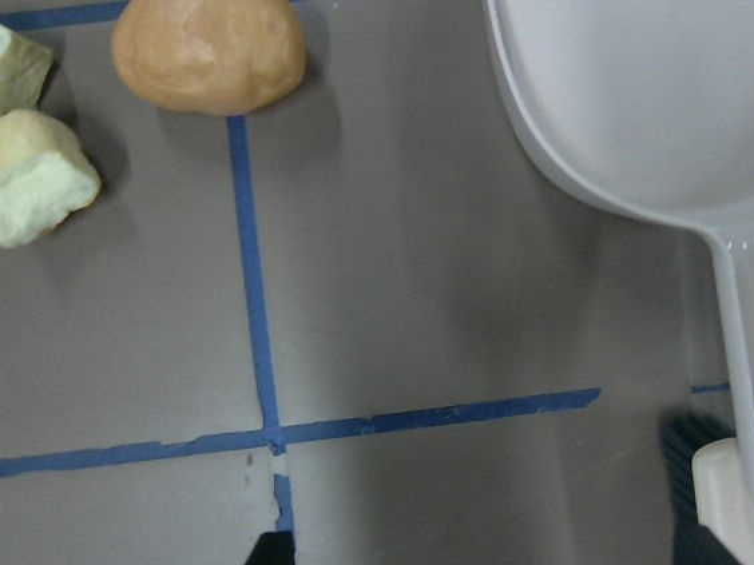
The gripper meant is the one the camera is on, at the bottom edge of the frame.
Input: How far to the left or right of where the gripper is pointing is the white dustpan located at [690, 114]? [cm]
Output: right by 13.1
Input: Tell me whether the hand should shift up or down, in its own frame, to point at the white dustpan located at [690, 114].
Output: up
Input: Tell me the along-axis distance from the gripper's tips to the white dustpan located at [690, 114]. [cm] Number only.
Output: 20.6
